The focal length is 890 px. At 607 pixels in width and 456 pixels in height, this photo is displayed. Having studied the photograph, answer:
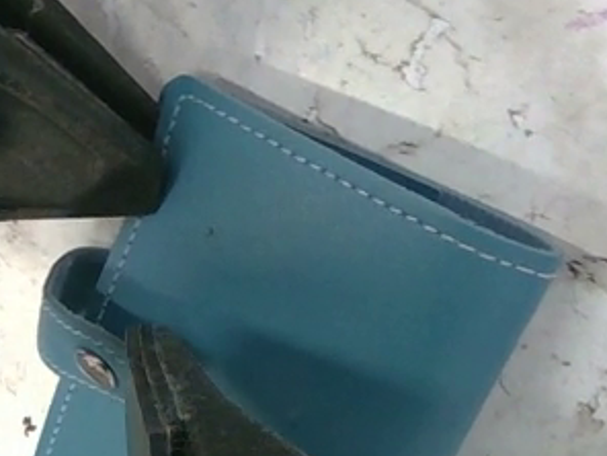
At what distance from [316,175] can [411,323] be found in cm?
2.8

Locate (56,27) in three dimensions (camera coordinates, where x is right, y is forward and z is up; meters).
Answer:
(-0.042, 0.148, 0.035)

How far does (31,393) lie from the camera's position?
213 mm

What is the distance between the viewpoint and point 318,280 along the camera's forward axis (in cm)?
15.4

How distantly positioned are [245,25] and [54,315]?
0.219ft

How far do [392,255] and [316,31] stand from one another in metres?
0.043

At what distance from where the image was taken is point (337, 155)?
0.495 feet

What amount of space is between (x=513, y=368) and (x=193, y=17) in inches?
3.38

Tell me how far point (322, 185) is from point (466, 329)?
0.032 meters

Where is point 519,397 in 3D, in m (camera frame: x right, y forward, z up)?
(0.035, 0.161, -0.028)

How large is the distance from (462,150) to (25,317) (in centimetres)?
11.2

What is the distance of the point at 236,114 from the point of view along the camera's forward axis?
0.516 feet

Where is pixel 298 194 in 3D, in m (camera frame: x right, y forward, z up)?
(-0.002, 0.153, 0.006)

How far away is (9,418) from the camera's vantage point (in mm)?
219

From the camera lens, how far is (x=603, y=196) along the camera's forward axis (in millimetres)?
149

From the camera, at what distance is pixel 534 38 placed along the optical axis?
148 mm

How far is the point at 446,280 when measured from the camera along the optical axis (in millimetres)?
146

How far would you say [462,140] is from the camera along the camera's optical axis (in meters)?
0.156

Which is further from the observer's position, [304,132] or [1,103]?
[304,132]
